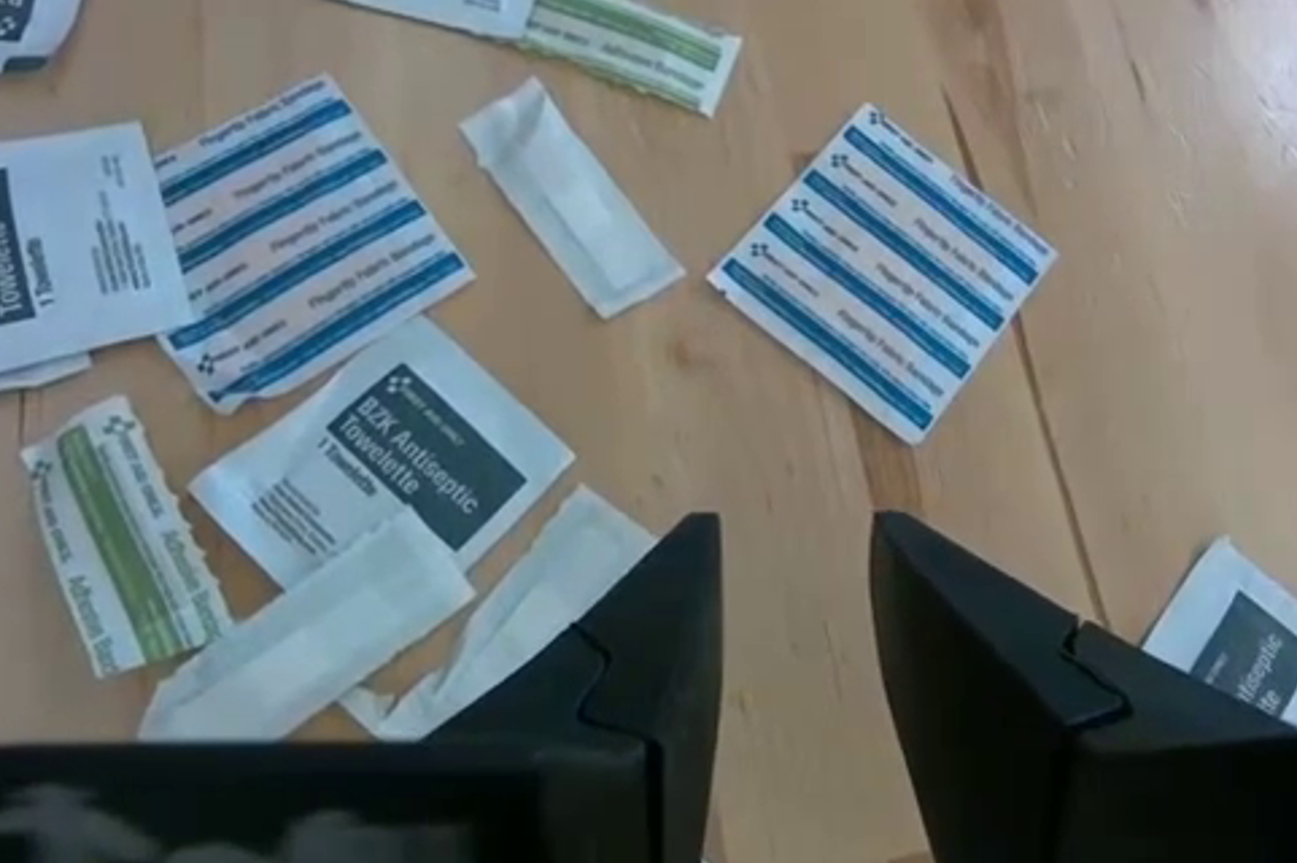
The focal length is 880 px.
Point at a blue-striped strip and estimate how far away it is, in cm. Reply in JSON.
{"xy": [756, 284], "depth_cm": 19.9}
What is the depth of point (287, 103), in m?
0.20
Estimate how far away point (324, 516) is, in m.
0.17
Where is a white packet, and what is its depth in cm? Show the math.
Position in the image: (613, 257)
Opposite edges: (535, 228), (608, 172)
Apparent span = sqrt((608 - 535)^2 + (228 - 172)^2) = 92 px
Physical span: about 2.1 cm
Distance = focal length * physical span / apparent span = 880 * 2.1 / 92 = 20.1 cm
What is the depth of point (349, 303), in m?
0.18
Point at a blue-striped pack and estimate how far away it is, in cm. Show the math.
Position in the image: (883, 271)
Opposite edges: (785, 192), (987, 350)
Apparent span = sqrt((987 - 785)^2 + (350 - 192)^2) = 256 px
Physical span: about 6.0 cm
Distance = focal length * physical span / apparent span = 880 * 6.0 / 256 = 20.6 cm
